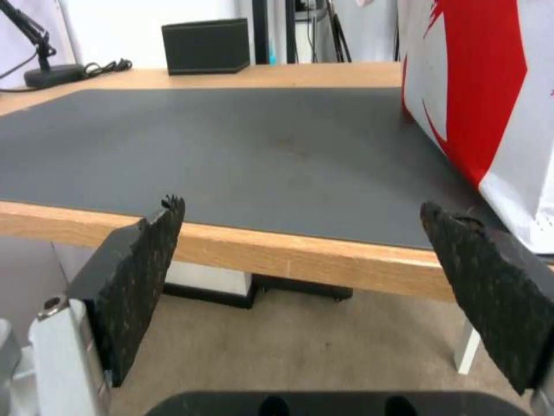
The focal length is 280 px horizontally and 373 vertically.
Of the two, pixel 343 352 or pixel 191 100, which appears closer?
pixel 191 100

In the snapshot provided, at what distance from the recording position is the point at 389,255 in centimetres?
22.3

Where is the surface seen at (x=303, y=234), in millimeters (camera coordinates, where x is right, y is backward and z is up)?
(22, -239, -16)

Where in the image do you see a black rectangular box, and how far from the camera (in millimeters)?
(206, 46), 731 millimeters

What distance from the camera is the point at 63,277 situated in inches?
45.58

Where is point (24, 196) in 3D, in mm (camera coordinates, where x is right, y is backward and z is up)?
(-288, -319, 11)

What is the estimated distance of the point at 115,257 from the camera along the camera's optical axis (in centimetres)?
8.4

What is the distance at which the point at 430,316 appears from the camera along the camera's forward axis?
113.2cm

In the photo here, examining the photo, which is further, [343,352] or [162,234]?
[343,352]

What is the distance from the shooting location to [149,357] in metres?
1.104

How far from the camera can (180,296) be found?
1.310 metres

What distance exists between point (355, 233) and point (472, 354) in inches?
38.37

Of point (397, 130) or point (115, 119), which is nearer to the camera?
point (397, 130)

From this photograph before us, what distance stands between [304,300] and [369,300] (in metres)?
0.278

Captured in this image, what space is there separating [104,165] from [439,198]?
15.22 inches

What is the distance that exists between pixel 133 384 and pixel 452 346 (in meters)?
1.184

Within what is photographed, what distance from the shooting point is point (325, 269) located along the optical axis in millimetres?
238

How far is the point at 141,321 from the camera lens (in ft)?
0.297
